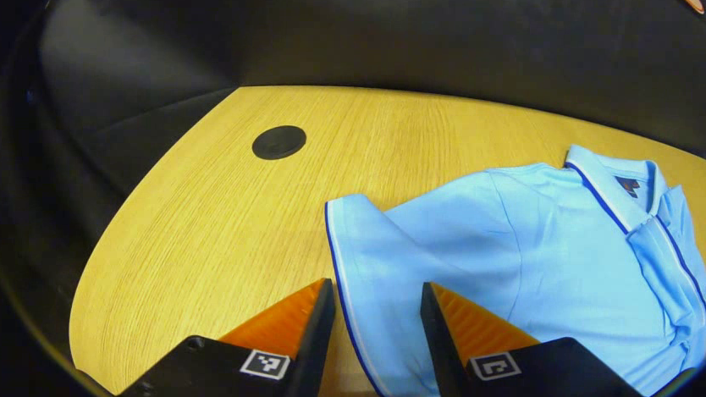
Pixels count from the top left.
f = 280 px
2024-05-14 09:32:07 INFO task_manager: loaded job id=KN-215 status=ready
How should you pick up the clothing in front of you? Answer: Pinch the fabric gently and lift slowly.
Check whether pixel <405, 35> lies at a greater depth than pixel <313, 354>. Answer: yes
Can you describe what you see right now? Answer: A light blue garment with a collar and dark blue and white trim lies on a wooden table in front of my two gripper fingers, with dark material around the table.
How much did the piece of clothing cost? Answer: I can't tell its price from here.
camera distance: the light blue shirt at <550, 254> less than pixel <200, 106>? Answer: yes
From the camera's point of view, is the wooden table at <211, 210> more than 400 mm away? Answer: no
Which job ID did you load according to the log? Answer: The job ID I loaded is KN-215.
